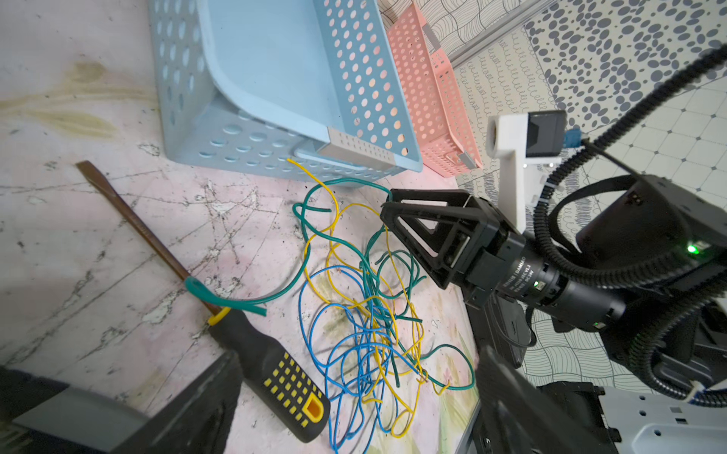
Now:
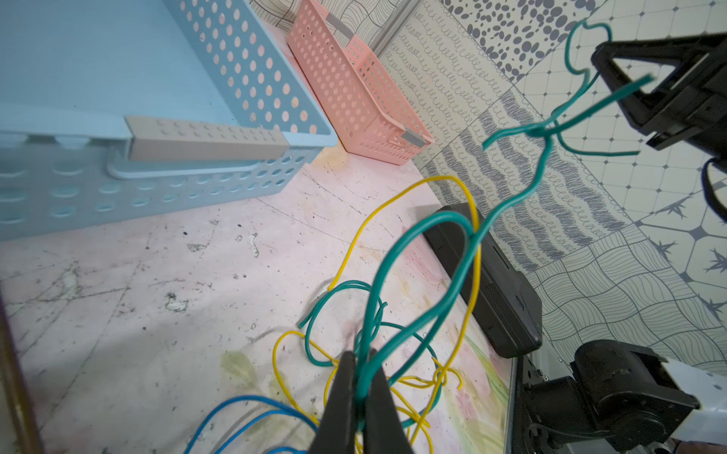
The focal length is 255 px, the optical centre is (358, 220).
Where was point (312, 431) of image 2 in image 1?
[356, 347]
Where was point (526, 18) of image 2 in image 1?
[604, 82]
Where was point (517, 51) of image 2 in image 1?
[585, 109]
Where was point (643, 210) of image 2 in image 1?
hidden
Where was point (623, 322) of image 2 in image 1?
[596, 379]
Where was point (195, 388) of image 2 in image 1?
[303, 289]
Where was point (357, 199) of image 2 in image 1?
hidden
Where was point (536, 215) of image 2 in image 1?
hidden
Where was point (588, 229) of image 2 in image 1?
hidden
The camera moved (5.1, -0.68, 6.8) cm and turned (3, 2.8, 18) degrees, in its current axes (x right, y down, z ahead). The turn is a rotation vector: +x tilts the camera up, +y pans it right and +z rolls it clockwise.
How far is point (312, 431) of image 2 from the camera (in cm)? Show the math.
Same point in image 1: (356, 347)
Lens distortion: small, but non-square pixels can throw off triangulation
Estimated depth ≈ 16.0 cm
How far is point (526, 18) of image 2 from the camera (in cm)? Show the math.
Same point in image 1: (604, 82)
Lens distortion: small, but non-square pixels can throw off triangulation
Estimated depth ≈ 54.8 cm
